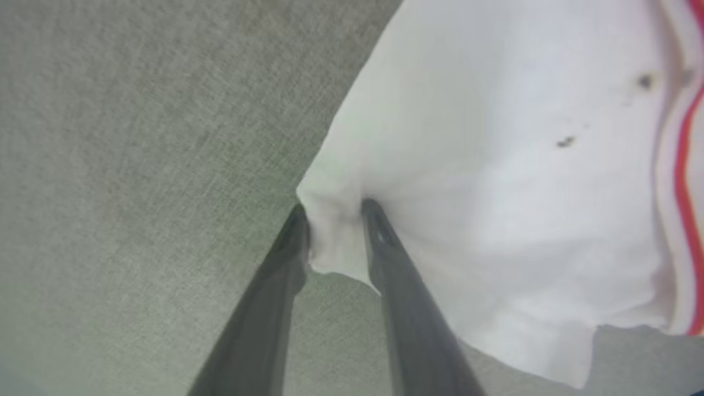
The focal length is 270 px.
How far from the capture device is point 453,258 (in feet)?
0.327

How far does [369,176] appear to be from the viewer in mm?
91

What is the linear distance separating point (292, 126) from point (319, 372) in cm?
12.7

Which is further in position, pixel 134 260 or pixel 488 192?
pixel 134 260

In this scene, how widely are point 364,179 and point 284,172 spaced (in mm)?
27

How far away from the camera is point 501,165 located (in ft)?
0.275

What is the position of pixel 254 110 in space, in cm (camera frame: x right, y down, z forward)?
(-3.0, -2.5, 8.3)

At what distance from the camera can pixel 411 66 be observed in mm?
73

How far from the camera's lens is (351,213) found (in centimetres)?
9.6

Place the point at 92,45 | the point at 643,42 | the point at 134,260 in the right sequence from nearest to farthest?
the point at 643,42 < the point at 92,45 < the point at 134,260

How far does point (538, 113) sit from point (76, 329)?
0.265m

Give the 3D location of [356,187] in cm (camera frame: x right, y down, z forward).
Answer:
(0.2, -0.1, 9.3)

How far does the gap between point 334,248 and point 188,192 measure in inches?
2.29

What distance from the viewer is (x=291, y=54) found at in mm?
75

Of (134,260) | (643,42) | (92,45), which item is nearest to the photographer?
(643,42)

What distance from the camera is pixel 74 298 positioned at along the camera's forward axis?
0.142 metres

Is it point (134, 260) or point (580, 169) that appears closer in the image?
point (580, 169)

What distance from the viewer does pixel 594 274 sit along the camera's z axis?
0.092 m

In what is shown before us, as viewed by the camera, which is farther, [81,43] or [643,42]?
[81,43]

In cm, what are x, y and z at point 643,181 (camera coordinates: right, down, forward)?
(8.9, -0.3, 7.7)

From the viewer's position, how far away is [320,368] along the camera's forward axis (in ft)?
0.449

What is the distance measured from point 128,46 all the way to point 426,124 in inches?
3.78

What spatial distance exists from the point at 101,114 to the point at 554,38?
0.142 m
